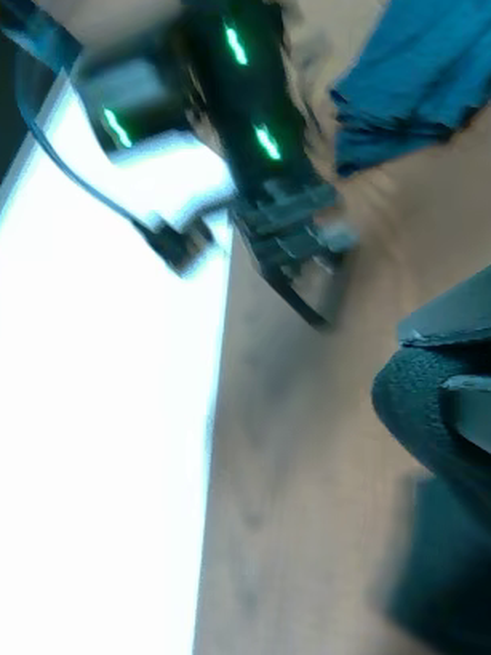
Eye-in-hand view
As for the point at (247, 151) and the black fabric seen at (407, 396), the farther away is the point at (247, 151).
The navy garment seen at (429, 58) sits 73 cm from the camera.
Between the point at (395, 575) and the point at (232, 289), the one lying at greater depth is the point at (232, 289).
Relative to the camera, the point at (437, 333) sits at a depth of 8 cm.
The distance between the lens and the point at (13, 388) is 58 cm.
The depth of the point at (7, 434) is 55 cm.
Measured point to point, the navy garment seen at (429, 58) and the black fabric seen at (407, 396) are 78 cm apart.
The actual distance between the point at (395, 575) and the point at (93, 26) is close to 105 cm.
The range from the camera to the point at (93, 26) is 100 cm.
